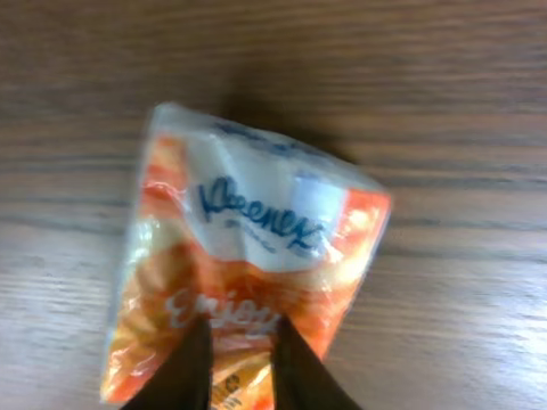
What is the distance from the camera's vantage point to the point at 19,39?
0.325 feet

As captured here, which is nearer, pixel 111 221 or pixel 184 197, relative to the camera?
pixel 184 197

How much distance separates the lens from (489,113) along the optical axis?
88mm

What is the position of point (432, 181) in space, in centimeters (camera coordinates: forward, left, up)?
(9.5, -3.9, 0.6)

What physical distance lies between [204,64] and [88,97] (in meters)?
0.036

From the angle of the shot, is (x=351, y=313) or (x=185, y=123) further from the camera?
(x=351, y=313)

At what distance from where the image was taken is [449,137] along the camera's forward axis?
0.091m

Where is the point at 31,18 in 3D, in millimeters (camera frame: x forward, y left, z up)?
(97, 68, 52)

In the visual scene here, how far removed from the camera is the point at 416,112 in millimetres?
90

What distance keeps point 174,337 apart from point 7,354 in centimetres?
10.4

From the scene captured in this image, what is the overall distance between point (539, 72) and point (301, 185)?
0.057 m

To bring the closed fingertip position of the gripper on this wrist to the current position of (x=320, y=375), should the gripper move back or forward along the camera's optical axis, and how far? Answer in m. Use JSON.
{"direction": "back", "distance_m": 0.029}

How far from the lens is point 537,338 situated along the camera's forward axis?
10.4 cm

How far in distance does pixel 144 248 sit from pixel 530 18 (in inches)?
3.82

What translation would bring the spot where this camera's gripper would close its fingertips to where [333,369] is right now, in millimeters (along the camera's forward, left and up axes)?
(22, -27, -17)

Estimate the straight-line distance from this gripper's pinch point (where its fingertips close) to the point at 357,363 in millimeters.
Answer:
42

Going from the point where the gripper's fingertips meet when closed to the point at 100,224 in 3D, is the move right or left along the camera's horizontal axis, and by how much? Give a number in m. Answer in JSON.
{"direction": "left", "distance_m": 0.047}

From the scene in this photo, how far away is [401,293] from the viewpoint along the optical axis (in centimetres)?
10.5

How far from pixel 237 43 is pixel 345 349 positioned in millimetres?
92

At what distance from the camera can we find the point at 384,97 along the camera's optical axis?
9.0 centimetres

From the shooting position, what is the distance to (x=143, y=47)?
95 mm

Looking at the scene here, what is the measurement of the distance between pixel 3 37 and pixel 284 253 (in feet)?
0.333

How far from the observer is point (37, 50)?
0.326 feet

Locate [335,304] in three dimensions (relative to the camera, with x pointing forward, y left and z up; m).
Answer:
(0.088, -0.014, -0.023)

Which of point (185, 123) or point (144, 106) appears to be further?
point (144, 106)
